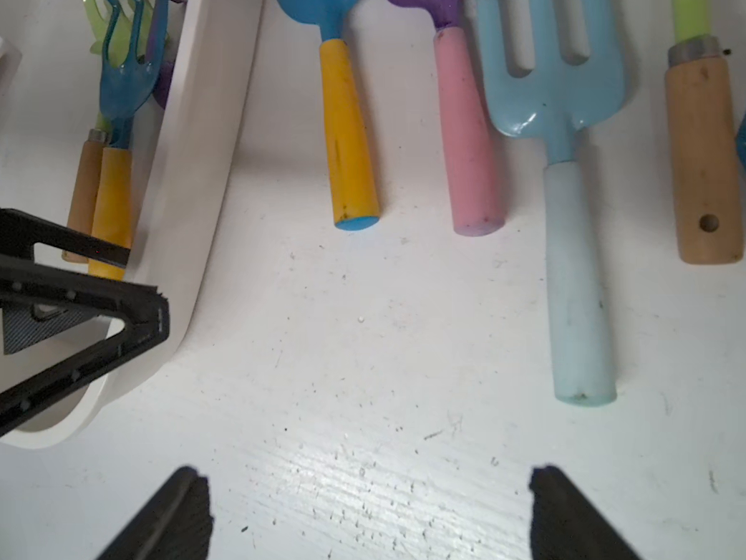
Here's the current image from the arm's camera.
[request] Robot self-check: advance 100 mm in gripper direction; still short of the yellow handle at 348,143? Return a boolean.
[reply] true
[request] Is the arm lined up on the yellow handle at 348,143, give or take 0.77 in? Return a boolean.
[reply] true
